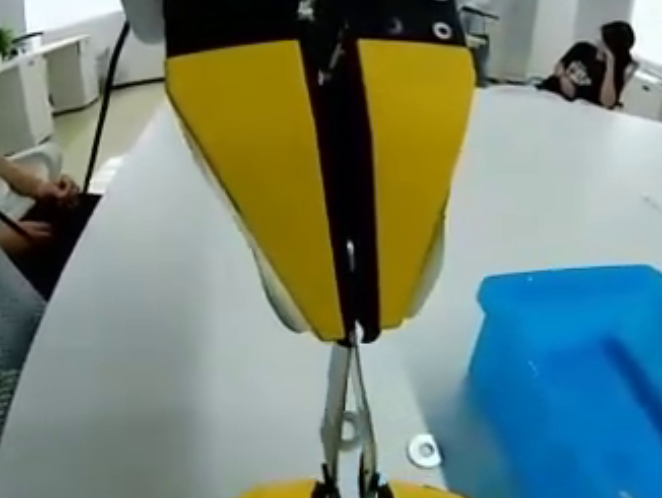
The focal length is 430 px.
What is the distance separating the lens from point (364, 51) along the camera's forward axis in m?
0.064

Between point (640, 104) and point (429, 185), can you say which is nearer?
point (429, 185)

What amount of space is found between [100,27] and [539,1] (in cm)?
440.9

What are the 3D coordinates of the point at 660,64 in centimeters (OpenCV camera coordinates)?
(386.2, -235.7, 367.5)

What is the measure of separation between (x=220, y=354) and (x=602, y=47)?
7.963 ft

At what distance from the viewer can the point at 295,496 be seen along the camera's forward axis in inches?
3.43

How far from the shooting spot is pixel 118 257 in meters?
0.269

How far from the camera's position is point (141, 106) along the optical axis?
133.83 inches

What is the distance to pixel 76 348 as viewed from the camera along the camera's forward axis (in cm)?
19.9

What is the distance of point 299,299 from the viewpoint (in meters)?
0.064

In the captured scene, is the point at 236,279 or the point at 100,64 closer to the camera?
the point at 236,279

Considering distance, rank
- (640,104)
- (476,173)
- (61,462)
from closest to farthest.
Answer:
(61,462), (476,173), (640,104)

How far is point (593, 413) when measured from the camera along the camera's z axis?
6.66 inches

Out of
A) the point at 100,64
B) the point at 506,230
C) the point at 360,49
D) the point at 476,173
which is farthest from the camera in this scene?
the point at 100,64

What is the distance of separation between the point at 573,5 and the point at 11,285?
444.3cm

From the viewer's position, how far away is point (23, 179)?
72.9 centimetres

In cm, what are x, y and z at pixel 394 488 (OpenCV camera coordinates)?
(1.5, 5.6, 8.9)

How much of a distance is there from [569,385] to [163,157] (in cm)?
40.9

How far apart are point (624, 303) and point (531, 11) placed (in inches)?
189.18

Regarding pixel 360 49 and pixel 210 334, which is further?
pixel 210 334

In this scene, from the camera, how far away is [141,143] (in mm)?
457

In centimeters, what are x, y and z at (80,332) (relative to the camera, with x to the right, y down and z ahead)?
(-14.2, 4.3, 20.9)

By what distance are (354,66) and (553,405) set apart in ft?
0.396
